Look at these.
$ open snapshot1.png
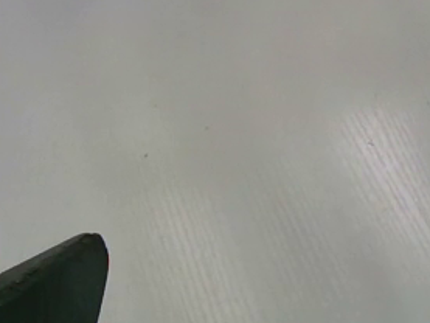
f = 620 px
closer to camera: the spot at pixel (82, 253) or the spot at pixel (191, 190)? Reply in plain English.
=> It's the spot at pixel (82, 253).
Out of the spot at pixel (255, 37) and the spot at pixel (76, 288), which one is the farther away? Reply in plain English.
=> The spot at pixel (255, 37) is more distant.
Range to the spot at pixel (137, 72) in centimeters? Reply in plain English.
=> Approximately 44.4cm.
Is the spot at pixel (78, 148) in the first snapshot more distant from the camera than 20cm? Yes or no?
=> yes
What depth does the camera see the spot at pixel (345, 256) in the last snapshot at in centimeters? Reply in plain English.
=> Looks like 35.8cm.
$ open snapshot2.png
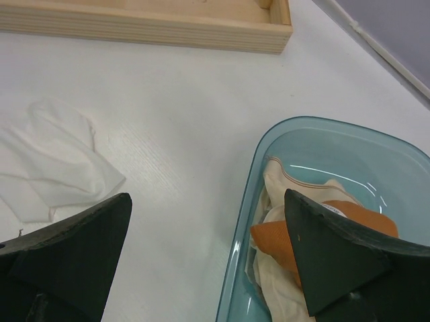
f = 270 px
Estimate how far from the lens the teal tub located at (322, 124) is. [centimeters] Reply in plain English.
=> Close to 34.2cm.
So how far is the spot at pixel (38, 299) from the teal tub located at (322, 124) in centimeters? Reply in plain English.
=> Straight line: 34.0cm.
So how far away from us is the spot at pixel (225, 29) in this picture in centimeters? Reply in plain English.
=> The camera is 41.3cm from the spot at pixel (225, 29).
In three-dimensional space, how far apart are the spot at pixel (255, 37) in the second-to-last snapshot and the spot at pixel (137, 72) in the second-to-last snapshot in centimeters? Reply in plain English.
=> I'd say 8.7cm.
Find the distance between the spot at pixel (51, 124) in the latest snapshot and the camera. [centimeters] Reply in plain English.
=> 36.9cm or so.
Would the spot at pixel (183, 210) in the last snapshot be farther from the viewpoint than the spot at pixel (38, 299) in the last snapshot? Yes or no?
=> yes
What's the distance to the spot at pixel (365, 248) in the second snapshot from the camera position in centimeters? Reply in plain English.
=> About 6.8cm from the camera.
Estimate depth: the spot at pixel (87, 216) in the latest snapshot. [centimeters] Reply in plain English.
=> Roughly 10.5cm.
